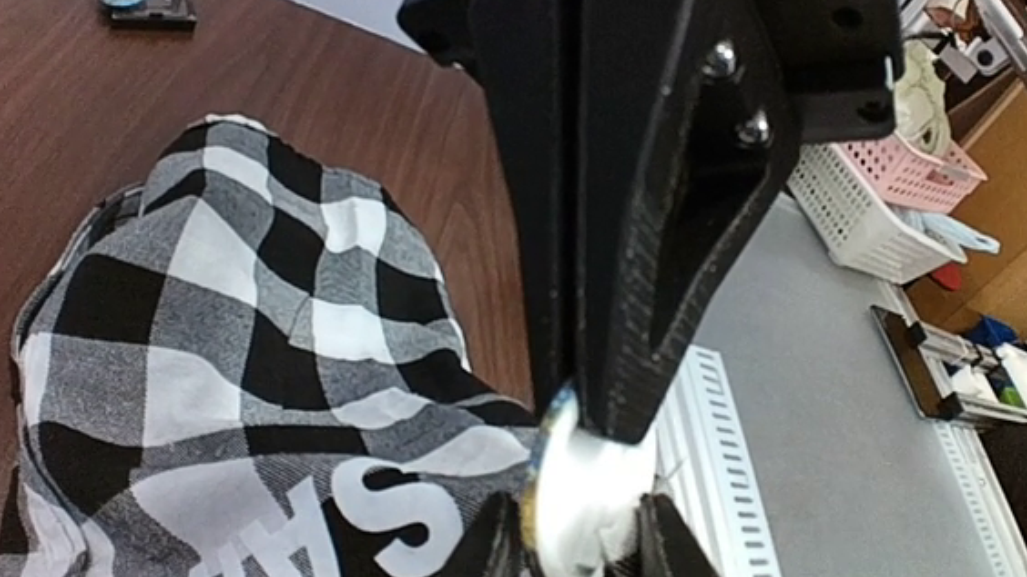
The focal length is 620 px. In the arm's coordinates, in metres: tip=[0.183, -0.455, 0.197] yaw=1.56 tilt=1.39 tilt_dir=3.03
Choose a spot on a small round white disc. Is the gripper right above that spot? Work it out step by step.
Small round white disc: pixel (585, 503)
Where the gripper would land: (579, 521)
Error right in the picture ~ -0.003 m
Error up in the picture ~ -0.001 m
Picture right, in the arm's axes = (cos(yaw), sin(yaw)) = (cos(1.56), sin(1.56)) = (0.011, 1.000)
Picture up, in the arm's axes = (-sin(yaw), cos(yaw)) = (-1.000, 0.011)
Move = error right * picture right + error up * picture up = -0.003 * (0.011, 1.000) + (-0.001) * (-1.000, 0.011) = (0.001, -0.003) m
Goal = tip + move = (0.183, -0.455) + (0.001, -0.003) = (0.184, -0.458) m
Distance to move = sqrt(0.001**2 + (-0.003)**2) = 0.003 m
Lined up (within 0.02 m)? 0.003 < 0.02, so yes
